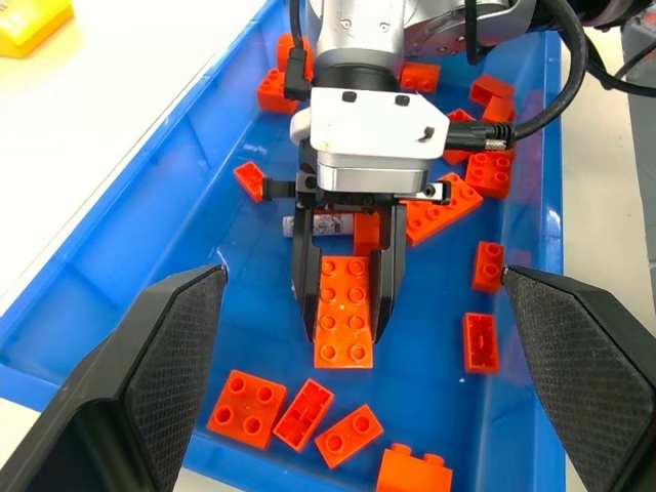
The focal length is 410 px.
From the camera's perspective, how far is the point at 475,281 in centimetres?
22.9

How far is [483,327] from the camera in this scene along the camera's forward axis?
211mm

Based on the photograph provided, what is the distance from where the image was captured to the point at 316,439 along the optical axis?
184 millimetres

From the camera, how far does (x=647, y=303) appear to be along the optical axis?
0.23m

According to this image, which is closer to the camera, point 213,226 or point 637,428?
point 637,428

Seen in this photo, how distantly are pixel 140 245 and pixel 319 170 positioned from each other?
0.13m

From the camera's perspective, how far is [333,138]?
0.14m

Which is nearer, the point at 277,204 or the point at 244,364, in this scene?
the point at 244,364

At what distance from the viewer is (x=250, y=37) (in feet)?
0.99

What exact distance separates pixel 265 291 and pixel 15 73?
1.231 feet

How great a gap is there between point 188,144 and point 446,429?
22.3 cm

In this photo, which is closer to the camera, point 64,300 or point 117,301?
point 64,300

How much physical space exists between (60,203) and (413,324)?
0.866 feet

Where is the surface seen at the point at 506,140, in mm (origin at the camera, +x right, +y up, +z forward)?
(72, 44, 161)

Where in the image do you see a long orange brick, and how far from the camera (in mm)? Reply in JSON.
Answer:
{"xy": [344, 309], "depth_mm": 214}

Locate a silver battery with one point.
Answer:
(319, 222)

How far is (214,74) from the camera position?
0.27 metres

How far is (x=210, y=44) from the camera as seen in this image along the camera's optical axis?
406 millimetres

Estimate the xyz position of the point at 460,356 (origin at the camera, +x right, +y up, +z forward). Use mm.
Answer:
(71, -58, 214)
